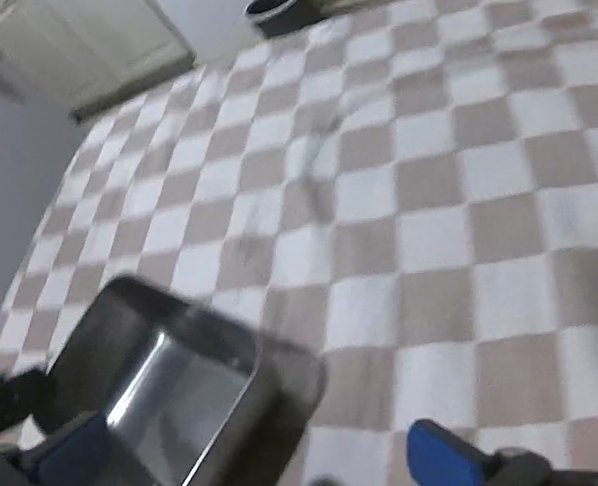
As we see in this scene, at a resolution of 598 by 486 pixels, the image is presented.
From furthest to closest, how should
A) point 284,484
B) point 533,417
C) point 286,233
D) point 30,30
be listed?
point 30,30
point 286,233
point 284,484
point 533,417

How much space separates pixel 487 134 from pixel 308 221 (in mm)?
131

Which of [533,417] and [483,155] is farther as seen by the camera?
[483,155]

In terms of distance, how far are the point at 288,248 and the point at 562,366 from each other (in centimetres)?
18.6

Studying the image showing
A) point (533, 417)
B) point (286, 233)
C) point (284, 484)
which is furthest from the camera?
point (286, 233)

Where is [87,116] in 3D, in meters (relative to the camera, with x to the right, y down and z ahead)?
(-1.145, -0.721, 2.686)

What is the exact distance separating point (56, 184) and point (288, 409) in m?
0.991

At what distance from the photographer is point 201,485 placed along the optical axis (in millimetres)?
219

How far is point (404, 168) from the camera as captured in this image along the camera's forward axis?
0.335m

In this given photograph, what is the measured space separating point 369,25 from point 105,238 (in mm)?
309

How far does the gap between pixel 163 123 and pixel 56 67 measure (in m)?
2.321

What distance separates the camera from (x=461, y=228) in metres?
0.289

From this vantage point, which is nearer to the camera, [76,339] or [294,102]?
[76,339]

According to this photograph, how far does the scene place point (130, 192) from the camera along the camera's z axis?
0.476m

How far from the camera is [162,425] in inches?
11.85

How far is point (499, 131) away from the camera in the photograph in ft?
1.042

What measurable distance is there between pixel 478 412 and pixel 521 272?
7.7cm

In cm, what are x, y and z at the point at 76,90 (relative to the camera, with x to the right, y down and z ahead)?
(-116.1, -83.5, 255.0)

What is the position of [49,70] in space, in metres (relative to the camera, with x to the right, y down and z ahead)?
(-1.268, -0.933, 2.429)

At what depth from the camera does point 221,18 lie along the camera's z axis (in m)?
2.078

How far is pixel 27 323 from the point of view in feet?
1.432

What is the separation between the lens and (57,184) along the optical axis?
1.079 metres
